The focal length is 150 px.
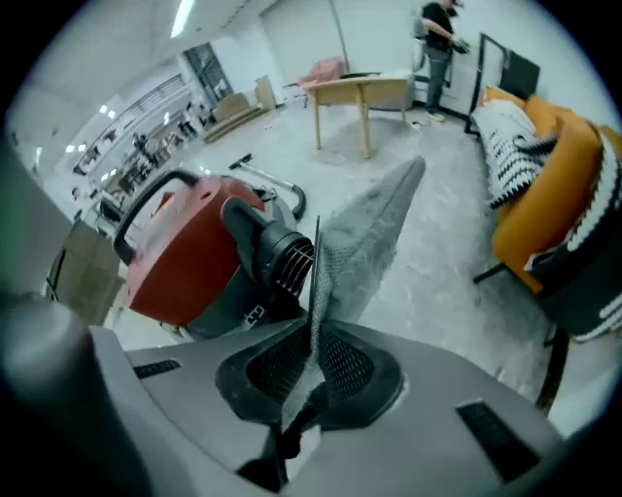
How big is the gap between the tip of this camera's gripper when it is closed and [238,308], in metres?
0.08

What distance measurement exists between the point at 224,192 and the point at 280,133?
6.481 feet

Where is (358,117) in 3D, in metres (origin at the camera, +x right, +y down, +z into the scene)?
(0.519, -1.484, 1.291)

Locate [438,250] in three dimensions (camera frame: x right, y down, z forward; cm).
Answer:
(47.7, 0.8, 45.2)

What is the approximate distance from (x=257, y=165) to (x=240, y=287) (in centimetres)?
131.7

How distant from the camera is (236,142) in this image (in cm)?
188.8

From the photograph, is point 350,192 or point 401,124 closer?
point 350,192

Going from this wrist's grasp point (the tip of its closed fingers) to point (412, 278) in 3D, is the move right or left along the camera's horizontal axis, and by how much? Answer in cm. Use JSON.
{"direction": "right", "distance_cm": 34.6}

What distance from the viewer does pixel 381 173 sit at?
72.4cm

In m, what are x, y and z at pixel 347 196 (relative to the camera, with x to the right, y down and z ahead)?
(0.173, -0.257, 0.687)

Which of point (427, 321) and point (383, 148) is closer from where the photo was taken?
point (427, 321)

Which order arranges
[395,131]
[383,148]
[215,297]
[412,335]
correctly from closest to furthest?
[215,297]
[412,335]
[383,148]
[395,131]

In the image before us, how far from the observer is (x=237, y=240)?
0.11m

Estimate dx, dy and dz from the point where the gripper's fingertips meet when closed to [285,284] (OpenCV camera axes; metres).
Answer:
(-0.014, -0.025, 0.006)

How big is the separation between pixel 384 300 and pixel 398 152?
0.96 metres

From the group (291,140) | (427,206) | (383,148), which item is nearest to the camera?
(427,206)

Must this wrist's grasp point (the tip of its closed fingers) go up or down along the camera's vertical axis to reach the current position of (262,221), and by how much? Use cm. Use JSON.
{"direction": "up", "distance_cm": 7.7}

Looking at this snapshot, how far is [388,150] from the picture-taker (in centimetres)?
82.9

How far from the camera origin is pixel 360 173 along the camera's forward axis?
759mm

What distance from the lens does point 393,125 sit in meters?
1.05

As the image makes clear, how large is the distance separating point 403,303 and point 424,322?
0.298ft

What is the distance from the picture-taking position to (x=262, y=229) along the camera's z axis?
4.87 inches

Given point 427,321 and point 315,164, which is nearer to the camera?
point 427,321

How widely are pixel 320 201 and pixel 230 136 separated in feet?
10.46

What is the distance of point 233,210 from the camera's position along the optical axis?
0.313 ft

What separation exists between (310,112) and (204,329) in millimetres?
2917

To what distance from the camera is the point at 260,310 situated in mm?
153
